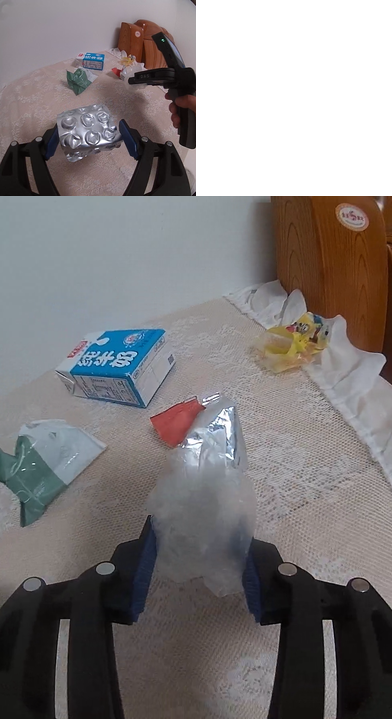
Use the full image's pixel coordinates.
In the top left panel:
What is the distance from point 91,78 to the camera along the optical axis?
29.3 centimetres

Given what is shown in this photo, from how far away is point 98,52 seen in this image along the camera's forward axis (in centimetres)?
46.5

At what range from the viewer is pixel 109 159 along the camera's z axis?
152 millimetres

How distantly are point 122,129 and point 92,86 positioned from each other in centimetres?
19.9

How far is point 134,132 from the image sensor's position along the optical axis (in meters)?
0.09

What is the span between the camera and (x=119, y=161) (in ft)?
0.49

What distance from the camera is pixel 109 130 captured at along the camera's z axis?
0.10 metres

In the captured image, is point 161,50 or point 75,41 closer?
point 161,50

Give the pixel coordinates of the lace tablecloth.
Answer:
(33, 105)

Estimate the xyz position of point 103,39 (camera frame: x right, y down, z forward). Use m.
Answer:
(0.035, -0.312, 0.427)

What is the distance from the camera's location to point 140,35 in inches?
16.02

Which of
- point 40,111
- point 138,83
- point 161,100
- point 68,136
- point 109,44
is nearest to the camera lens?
point 68,136

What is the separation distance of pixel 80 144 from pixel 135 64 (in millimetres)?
420

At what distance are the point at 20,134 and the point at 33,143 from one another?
0.17 meters

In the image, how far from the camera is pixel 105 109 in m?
0.12

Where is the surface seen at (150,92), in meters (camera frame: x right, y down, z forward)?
(0.183, -0.018, 0.285)

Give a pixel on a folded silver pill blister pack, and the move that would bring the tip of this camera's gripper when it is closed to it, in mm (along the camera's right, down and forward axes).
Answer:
(88, 132), offset (0, 4, -33)

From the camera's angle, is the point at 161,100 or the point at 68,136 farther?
the point at 161,100

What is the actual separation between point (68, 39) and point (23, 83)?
258 mm
